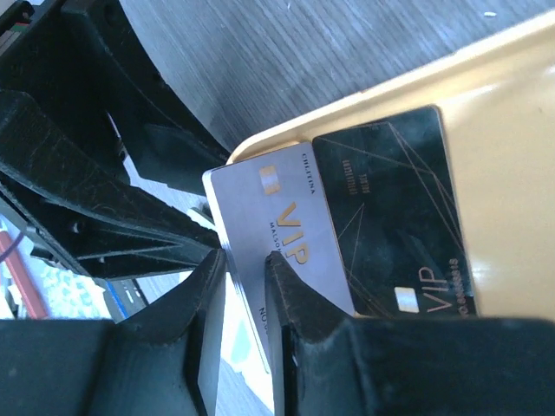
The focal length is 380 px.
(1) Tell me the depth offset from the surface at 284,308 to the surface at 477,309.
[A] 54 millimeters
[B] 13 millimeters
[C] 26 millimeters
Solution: A
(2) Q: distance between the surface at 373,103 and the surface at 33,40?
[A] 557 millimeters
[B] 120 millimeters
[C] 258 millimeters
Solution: B
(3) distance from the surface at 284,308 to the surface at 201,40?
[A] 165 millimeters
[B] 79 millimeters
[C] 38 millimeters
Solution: A
